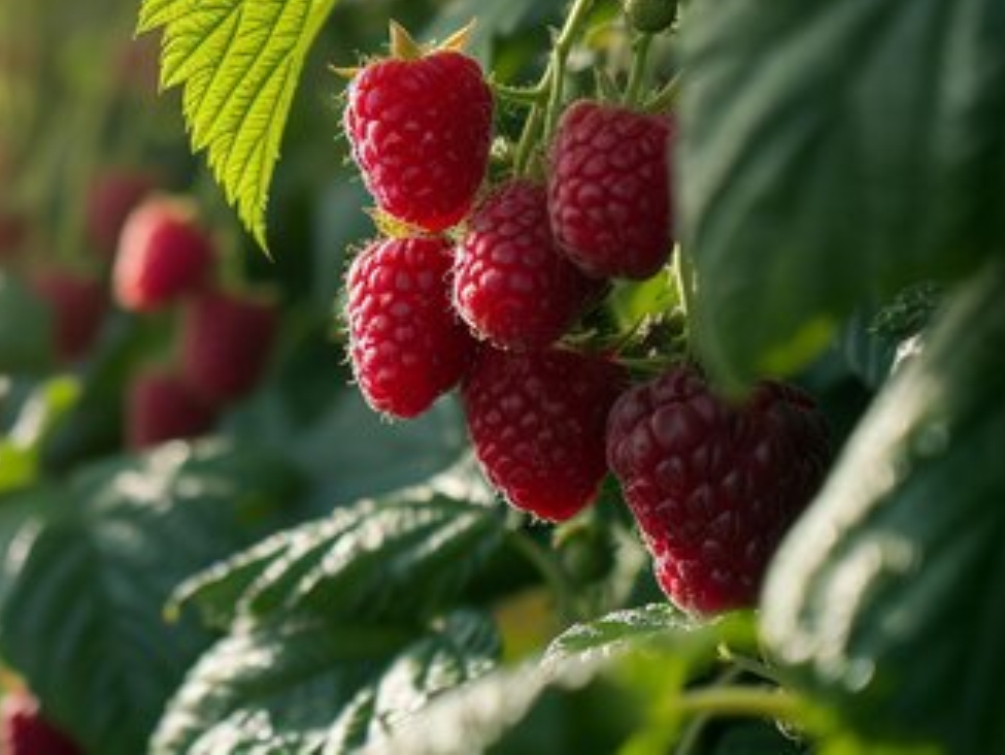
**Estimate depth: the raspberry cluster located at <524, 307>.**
35.0 cm

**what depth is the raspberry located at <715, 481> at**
34.6 cm

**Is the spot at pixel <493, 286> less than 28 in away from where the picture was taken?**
yes

